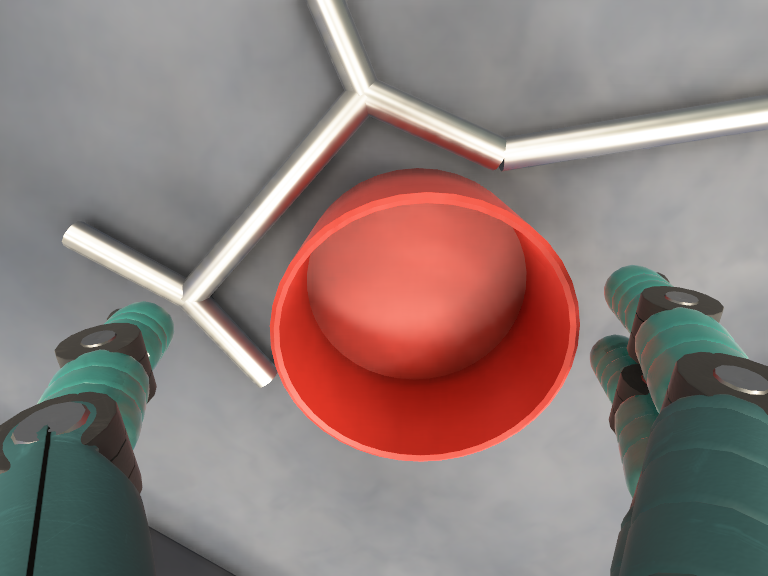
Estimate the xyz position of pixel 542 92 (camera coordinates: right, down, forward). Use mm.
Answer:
(57, -71, 150)

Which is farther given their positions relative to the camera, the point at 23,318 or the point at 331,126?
the point at 23,318

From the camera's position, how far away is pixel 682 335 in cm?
8.2

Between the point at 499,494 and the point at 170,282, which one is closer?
the point at 170,282

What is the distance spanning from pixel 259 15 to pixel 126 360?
12.0 cm

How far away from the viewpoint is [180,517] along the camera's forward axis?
24.3 centimetres

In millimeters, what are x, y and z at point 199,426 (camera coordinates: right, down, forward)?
(-96, 72, 215)

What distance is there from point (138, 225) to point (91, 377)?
0.342 ft

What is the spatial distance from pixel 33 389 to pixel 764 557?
27.2 centimetres

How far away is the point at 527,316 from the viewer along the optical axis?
0.17 metres

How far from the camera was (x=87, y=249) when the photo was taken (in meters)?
0.17

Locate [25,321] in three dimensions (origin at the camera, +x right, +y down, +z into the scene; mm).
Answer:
(-166, 16, 193)

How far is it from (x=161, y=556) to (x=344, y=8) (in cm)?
29.0

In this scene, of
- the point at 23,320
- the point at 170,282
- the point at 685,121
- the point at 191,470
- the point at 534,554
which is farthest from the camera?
the point at 534,554

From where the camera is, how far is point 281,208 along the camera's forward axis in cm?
15.9

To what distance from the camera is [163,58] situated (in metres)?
0.15

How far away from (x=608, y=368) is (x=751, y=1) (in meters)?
0.13

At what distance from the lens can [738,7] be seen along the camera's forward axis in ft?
0.46

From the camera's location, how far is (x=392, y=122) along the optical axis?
0.480 ft

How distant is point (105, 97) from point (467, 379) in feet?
0.60

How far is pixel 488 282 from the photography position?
177 millimetres

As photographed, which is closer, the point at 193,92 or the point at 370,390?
the point at 193,92

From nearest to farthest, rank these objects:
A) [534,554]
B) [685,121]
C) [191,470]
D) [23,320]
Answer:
[685,121] < [23,320] < [191,470] < [534,554]
